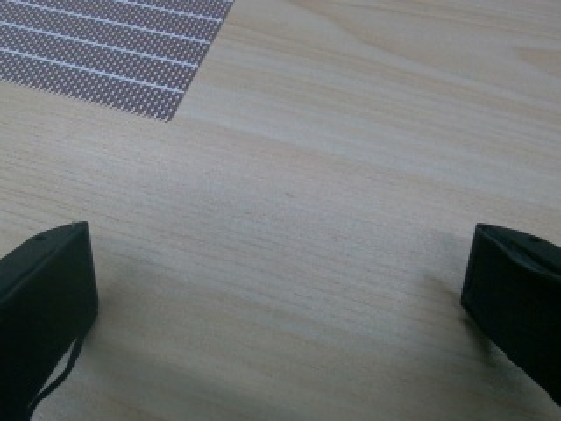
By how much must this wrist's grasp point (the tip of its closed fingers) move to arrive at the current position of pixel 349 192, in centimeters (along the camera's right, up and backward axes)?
(2.2, 1.2, -0.2)

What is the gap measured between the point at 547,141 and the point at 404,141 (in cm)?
4.6

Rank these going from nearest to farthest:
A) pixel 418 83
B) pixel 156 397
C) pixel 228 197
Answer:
pixel 156 397 < pixel 228 197 < pixel 418 83

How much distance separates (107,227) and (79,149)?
2.9 cm

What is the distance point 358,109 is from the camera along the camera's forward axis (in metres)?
0.129

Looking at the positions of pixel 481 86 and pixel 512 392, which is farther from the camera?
pixel 481 86

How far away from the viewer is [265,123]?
0.403ft

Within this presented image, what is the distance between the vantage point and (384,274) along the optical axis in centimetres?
10.4

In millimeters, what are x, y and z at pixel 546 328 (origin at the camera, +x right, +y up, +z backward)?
(46, -20, -70)

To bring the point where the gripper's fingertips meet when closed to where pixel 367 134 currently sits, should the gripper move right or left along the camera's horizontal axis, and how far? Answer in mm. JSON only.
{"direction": "right", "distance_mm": 29}

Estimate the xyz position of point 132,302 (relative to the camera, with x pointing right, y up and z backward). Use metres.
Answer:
(-0.038, -0.023, -0.094)

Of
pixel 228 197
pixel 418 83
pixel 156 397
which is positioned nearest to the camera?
pixel 156 397

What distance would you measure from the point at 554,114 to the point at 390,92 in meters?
0.054

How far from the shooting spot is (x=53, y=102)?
12.0 cm

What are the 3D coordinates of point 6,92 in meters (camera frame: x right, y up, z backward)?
(-0.093, 0.040, -0.121)

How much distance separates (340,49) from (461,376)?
0.111 m

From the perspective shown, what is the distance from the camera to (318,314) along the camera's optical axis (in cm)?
9.7

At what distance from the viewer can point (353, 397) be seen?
0.294ft

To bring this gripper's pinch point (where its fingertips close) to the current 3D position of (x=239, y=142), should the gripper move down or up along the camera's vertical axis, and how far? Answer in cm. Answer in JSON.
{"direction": "up", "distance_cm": 2.8}

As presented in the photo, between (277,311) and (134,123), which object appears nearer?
(277,311)

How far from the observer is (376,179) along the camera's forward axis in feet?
0.384

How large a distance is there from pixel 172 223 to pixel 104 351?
0.120 ft

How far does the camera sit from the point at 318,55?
0.456 ft

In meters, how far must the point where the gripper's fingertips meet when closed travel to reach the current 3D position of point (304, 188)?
0.015

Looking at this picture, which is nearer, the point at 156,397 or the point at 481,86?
the point at 156,397

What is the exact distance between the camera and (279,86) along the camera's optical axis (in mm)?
131
